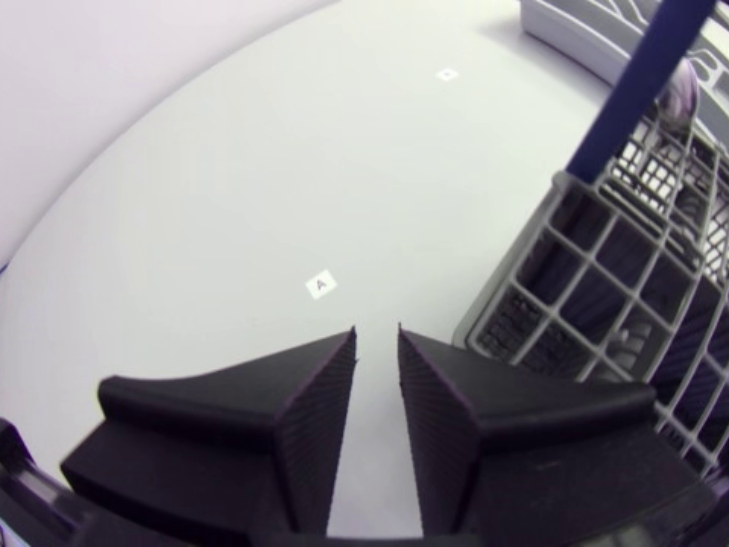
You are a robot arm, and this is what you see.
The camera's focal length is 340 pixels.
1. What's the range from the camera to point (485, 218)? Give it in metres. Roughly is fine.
Approx. 0.22 metres
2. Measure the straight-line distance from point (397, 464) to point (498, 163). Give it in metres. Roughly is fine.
Approx. 0.22 metres
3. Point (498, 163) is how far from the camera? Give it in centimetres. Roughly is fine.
Approx. 24 centimetres
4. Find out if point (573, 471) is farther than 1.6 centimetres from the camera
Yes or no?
Yes
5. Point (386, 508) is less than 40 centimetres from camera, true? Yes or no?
Yes
